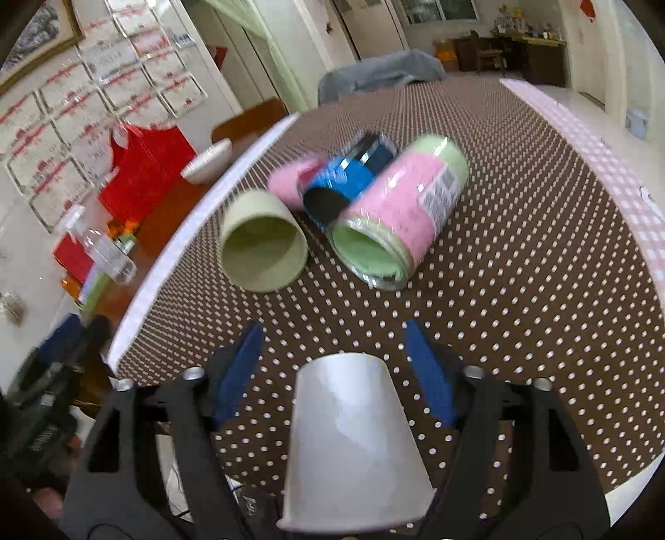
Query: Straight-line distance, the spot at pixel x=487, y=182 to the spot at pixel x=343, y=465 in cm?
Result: 27.5 centimeters
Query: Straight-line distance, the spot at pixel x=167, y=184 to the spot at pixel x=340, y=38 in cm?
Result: 277.9 centimeters
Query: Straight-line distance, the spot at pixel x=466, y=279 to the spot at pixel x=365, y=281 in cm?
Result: 8.2 centimeters
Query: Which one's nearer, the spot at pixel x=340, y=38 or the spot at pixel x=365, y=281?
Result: the spot at pixel x=365, y=281
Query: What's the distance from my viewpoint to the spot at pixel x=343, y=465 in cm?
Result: 7.5 centimeters
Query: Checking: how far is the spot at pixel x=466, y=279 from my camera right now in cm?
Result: 17.5 centimeters
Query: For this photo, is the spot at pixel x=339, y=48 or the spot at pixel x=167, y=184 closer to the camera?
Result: the spot at pixel x=167, y=184
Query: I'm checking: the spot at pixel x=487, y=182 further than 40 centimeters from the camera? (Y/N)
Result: N
